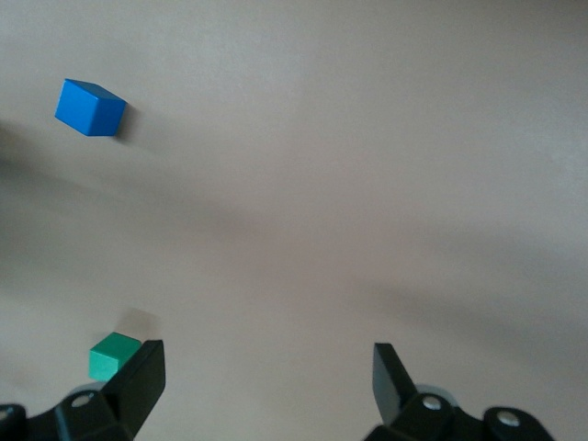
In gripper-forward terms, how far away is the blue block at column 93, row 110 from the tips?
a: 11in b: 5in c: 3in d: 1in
a
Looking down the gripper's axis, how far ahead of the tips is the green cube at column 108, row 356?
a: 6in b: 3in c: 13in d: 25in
c
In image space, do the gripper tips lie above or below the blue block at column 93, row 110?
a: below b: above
a
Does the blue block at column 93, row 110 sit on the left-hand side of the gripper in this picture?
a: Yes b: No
a
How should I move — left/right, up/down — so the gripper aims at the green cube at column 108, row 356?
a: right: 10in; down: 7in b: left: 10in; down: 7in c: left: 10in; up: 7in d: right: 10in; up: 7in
b
